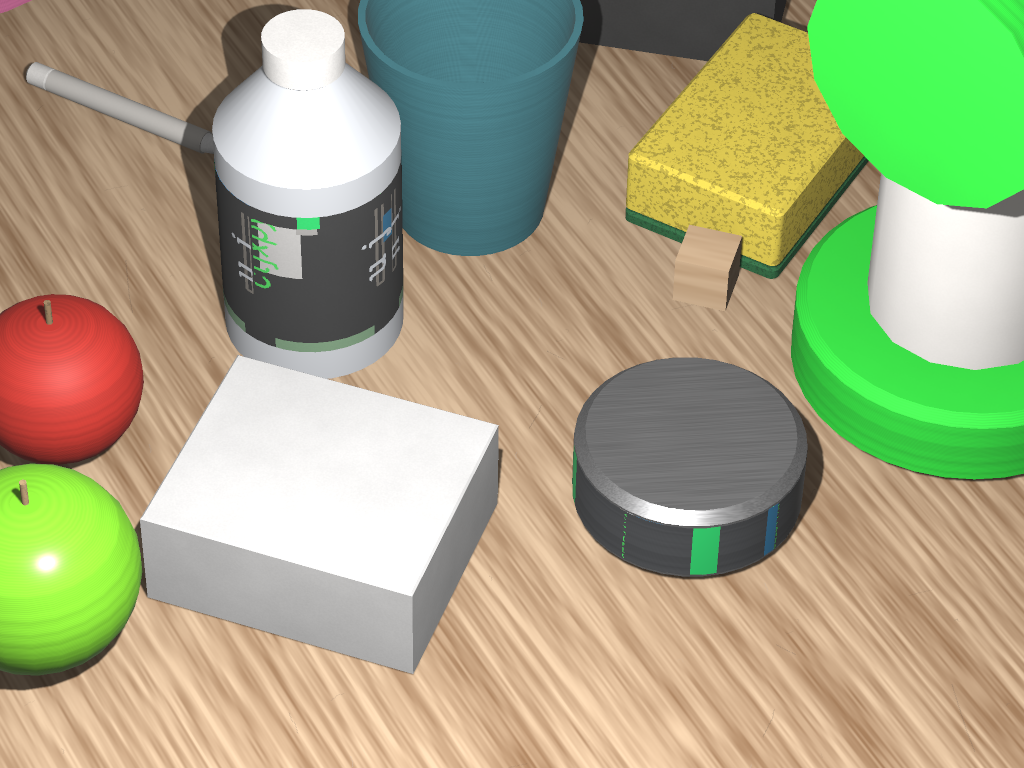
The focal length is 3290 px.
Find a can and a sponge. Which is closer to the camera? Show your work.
Can: pixel (688, 466), depth ≈ 118.3 cm
Sponge: pixel (745, 150), depth ≈ 130.2 cm
Comparison: 118.3 < 130.2
Answer: can
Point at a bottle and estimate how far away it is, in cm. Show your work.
Position in the image: (310, 205)
Edge pixels: (217, 197), (401, 191)
Span in the image = √((401 − 217)² + (197 − 191)²) = 184 px
True span ≈ 6.8 cm
Depth = focal length × true span ÷ span in the image = 3290 × 6.8 ÷ 184 = 121.6 cm
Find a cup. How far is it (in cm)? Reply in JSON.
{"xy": [474, 129], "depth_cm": 125.0}
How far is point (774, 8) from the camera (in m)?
1.37
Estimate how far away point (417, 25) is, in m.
1.30
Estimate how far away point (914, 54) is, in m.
1.11
